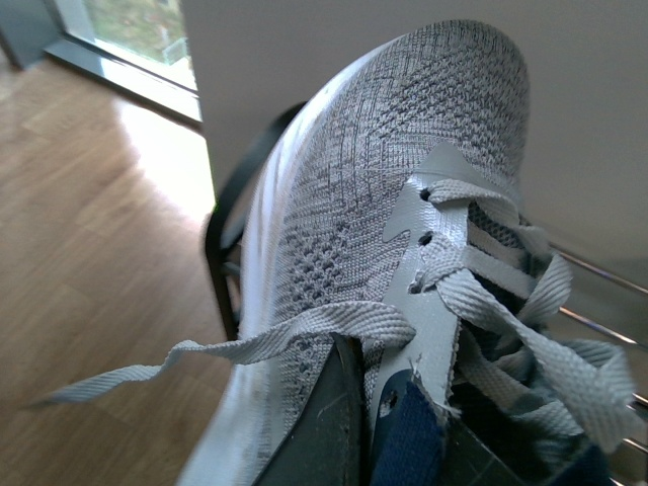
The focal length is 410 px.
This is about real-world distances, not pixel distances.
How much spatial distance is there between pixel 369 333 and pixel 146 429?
2.475 feet

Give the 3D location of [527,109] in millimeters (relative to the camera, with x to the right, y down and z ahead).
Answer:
(70, -48, 138)

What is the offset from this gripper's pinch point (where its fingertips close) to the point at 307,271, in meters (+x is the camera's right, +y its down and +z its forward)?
(-0.014, -0.015, 0.018)

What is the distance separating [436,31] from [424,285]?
94 millimetres

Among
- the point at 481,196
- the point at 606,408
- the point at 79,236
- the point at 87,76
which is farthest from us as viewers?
the point at 87,76

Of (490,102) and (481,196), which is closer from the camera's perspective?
(481,196)

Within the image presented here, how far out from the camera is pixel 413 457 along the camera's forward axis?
0.060 metres

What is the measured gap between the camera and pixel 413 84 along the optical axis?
129 mm

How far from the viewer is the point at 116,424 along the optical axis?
69.8cm

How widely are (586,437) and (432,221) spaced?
0.054 meters

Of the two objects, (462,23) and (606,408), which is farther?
(462,23)

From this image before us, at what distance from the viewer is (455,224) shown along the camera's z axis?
0.097m

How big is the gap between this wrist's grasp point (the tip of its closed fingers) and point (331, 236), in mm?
31

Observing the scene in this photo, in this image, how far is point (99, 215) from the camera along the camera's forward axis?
939mm

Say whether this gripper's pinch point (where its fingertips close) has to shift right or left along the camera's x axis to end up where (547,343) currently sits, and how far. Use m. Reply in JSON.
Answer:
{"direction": "right", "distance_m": 0.035}

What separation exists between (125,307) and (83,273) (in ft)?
0.416

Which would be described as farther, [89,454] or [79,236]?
[79,236]

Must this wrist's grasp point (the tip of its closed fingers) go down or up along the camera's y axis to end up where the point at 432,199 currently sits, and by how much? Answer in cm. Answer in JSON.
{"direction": "up", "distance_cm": 3.4}

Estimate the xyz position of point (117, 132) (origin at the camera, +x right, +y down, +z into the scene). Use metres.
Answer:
(-0.560, -0.317, 1.092)

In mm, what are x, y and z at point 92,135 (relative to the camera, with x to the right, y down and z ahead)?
(-619, -304, 1074)

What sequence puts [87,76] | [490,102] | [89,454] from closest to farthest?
[490,102] < [89,454] < [87,76]

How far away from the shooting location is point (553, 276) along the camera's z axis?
0.097 m

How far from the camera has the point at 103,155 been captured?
1041 millimetres

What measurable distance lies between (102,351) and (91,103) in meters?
0.758

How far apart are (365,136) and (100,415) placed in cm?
77.7

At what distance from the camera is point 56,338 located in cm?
76.0

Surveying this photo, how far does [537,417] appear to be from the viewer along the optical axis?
0.083 metres
